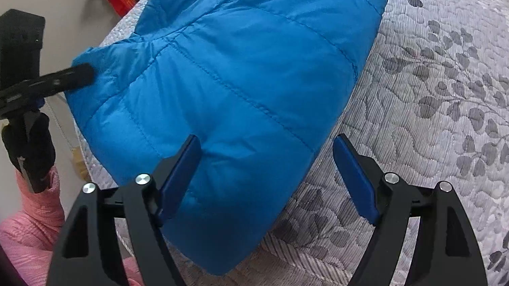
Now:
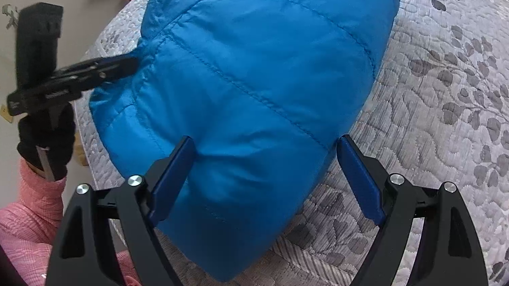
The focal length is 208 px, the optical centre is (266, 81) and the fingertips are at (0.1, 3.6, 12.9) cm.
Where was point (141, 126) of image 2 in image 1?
[135, 129]
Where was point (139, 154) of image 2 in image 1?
[132, 157]
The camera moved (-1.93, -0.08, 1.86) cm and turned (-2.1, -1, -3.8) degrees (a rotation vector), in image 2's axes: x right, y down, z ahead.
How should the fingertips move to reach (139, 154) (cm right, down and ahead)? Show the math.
Same point in image 1: (132, 157)
Lens distortion: too large to triangulate
Estimated depth ≈ 12.8 cm
Right of the camera ≈ -9.6 cm
Down from the camera ≈ 5.5 cm
From the fingertips = (right, down, depth) - fingertips = (-9.6, 5.5, 12.8) - (0.1, 3.6, 12.9) = (-9.7, 1.9, -0.1) cm
Is that point where the fingertips would close? no
